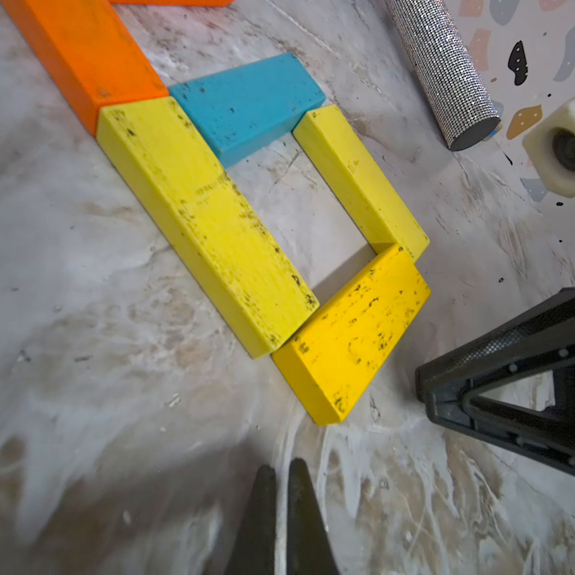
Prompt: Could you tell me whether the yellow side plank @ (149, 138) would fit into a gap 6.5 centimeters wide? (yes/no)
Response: Yes

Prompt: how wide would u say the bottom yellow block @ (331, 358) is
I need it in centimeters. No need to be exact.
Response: It's about 3 centimeters across.

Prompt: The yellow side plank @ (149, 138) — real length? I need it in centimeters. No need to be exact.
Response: About 9 centimeters, I think.

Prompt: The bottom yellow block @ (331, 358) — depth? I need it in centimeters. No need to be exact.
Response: 11 centimeters from the camera.

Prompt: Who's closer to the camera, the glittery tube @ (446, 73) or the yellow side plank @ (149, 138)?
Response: The yellow side plank is closer.

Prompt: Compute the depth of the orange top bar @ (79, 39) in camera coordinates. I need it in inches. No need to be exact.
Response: The depth is 4 inches.

